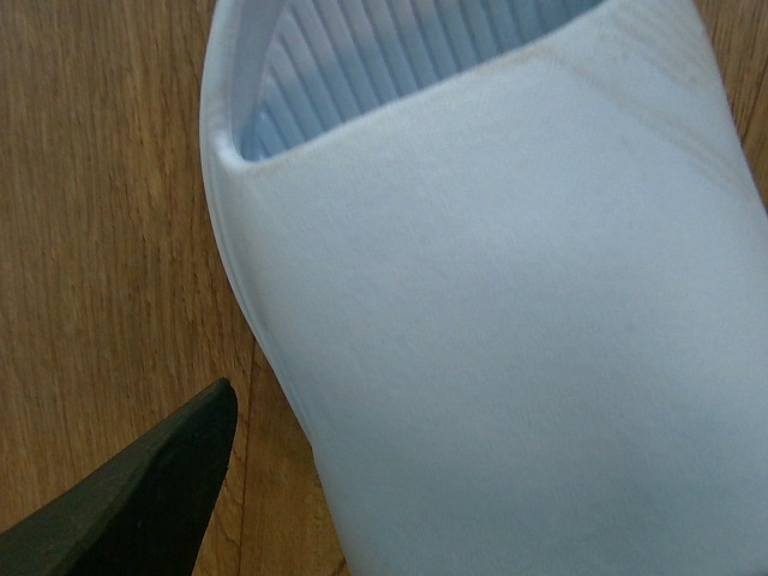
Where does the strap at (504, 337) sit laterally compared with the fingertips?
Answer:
0.008 meters to the right.
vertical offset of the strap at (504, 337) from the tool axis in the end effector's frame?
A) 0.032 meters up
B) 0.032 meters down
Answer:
A
